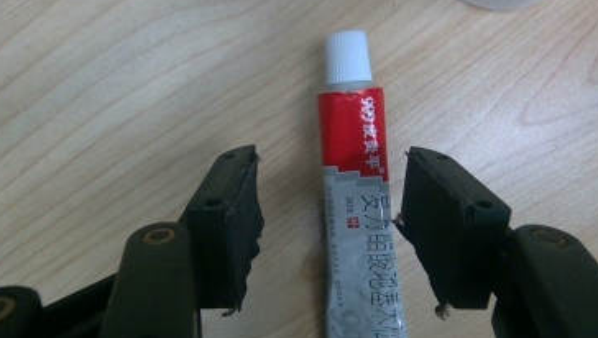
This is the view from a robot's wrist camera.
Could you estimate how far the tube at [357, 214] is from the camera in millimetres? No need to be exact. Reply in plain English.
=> From the lens, the tube at [357, 214] is about 116 millimetres away.
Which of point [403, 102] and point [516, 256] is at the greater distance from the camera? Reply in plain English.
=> Out of point [403, 102] and point [516, 256], the one further from the camera is point [403, 102].
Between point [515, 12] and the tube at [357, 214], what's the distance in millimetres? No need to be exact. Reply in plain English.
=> Measured in 3D, the distance from point [515, 12] to the tube at [357, 214] is 94 millimetres.
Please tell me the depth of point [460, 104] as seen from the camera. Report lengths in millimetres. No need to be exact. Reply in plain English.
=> As far as I can tell, point [460, 104] is 130 millimetres from the camera.
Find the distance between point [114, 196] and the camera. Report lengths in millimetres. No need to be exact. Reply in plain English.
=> The camera sees point [114, 196] at a depth of 133 millimetres.
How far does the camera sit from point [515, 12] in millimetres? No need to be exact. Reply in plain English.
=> From where the picture was taken, point [515, 12] is about 127 millimetres away.
